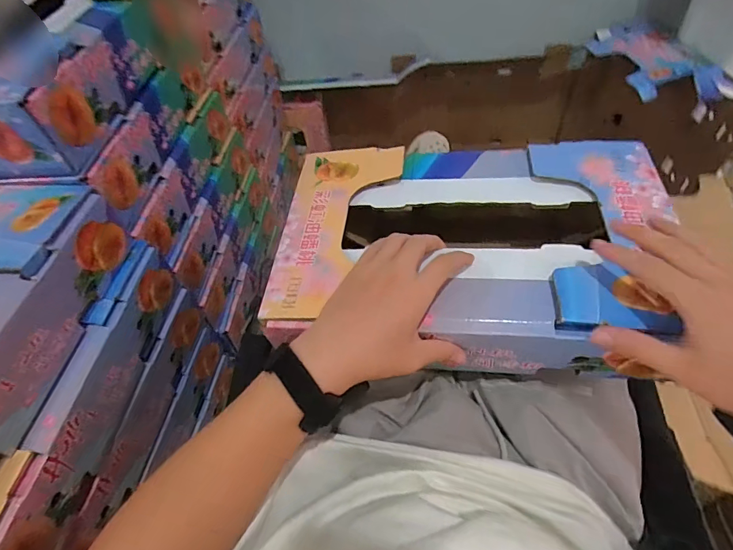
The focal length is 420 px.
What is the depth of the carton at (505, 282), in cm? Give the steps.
Edge pixels: (263, 333), (681, 322)
Physical size ≈ 46.7 cm
Size in pixels = √((681 − 263)² + (333 − 322)²) = 418 px
Depth = focal length × physical size / size in pixels = 420 × 46.7 / 418 = 46.9 cm
